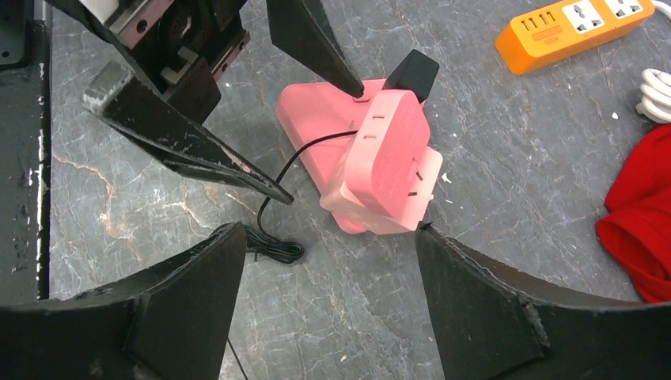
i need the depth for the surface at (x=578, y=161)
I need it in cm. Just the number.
34

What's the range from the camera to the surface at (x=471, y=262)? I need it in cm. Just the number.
10

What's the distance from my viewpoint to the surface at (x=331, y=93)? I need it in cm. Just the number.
29

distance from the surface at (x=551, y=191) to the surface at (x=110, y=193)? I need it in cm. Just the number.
41

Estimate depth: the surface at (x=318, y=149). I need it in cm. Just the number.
27

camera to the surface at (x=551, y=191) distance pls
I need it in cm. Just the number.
33

